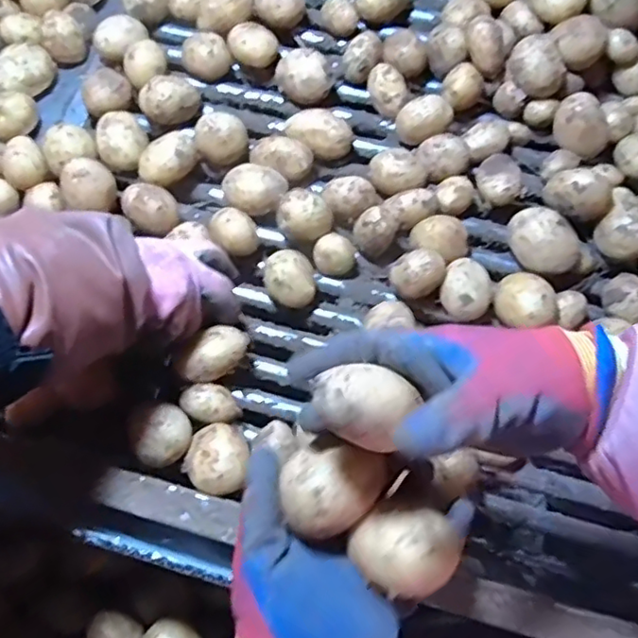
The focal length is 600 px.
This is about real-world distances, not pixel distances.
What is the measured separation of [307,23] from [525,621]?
1.991ft

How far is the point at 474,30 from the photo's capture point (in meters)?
0.581

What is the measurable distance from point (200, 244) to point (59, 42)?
29.1 cm

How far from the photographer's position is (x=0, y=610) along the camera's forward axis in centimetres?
51.8

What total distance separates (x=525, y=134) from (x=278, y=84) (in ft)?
0.836

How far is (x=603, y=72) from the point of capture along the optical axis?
0.619 metres

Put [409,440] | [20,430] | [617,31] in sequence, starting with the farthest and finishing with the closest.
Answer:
[617,31] → [20,430] → [409,440]

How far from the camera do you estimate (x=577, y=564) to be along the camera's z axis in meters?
0.485

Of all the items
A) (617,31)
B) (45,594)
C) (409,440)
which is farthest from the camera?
(617,31)

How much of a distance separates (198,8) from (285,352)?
1.262 feet

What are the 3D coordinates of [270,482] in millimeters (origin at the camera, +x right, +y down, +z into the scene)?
(-29, 98, 363)

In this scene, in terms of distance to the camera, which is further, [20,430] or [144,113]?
[144,113]

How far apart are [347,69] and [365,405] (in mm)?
422

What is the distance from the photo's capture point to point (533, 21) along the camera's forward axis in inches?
24.21

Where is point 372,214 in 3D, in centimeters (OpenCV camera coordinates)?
(4.7, -9.3, 53.4)

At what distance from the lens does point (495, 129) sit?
0.587m

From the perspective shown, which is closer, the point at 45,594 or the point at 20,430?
the point at 20,430

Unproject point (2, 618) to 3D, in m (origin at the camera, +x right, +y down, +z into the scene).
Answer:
(-0.276, 0.261, 0.518)

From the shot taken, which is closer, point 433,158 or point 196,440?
point 196,440

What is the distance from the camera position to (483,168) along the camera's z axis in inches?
22.80

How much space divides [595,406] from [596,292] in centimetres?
28.8

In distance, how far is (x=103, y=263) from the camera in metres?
0.381

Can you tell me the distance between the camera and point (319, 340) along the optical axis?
0.540 m
